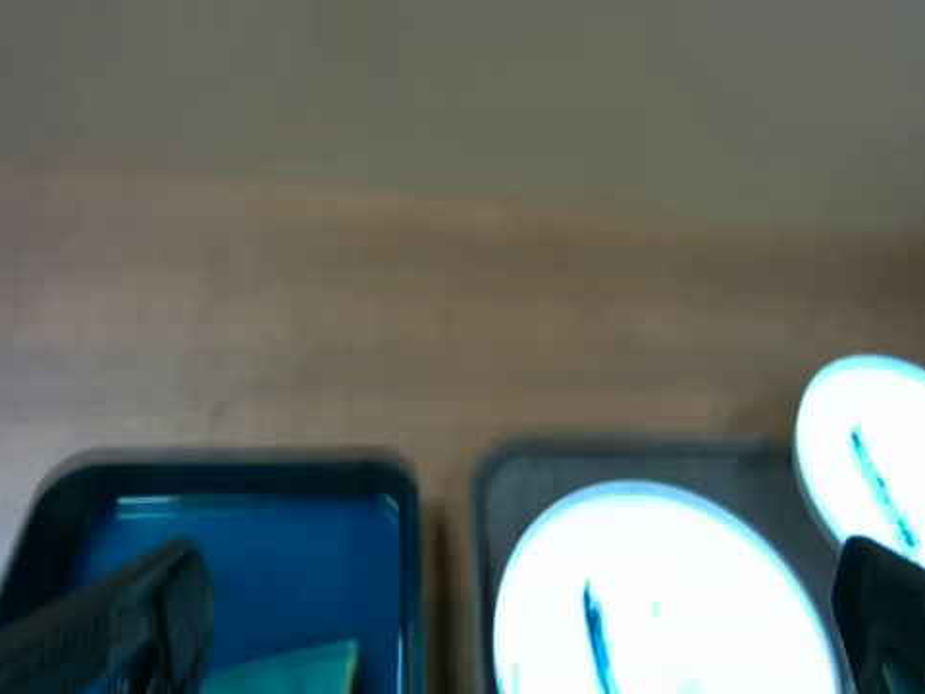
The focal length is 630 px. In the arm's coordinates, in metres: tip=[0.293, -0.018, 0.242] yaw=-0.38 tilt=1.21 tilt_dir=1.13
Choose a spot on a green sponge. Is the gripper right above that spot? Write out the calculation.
Green sponge: at (299, 664)
Spot straight below the gripper: below the picture
Offset right in the picture ≈ -0.062 m
Offset up in the picture ≈ 0.046 m
Picture right, in the arm's axes = (cos(yaw), sin(yaw)) = (cos(-0.38), sin(-0.38)) = (0.929, -0.371)
Picture up, in the arm's axes = (-sin(yaw), cos(yaw)) = (0.371, 0.929)
Move = offset right × picture right + offset up × picture up = -0.062 × (0.929, -0.371) + 0.046 × (0.371, 0.929) = (-0.041, 0.066) m
Target = tip + move = (0.293, -0.018) + (-0.041, 0.066) = (0.252, 0.048) m
Distance to move = √((-0.041)² + 0.066²) = 0.078 m
Lined up (within 0.02 m)? 0.078 ≥ 0.02, so no
